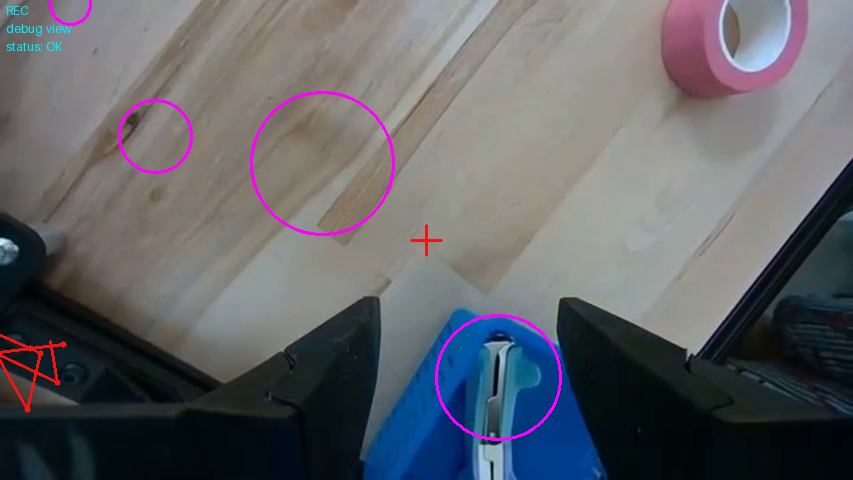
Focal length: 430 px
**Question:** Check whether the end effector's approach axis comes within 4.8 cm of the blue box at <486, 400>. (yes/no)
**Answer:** no

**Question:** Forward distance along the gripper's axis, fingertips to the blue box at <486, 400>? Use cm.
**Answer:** 6.6 cm

